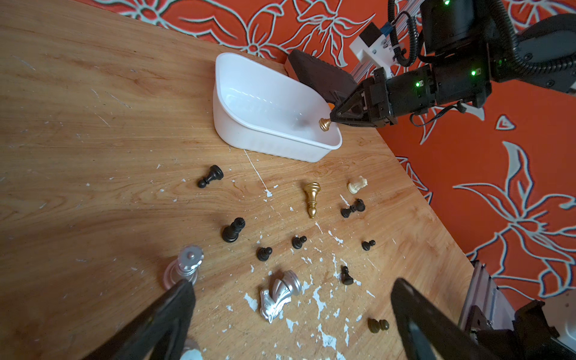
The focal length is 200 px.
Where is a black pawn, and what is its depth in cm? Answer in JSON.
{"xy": [214, 175], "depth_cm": 27.0}
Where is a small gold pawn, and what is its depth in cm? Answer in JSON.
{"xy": [313, 188], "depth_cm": 34.6}
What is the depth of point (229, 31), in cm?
48.1
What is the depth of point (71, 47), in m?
0.27
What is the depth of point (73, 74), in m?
0.25
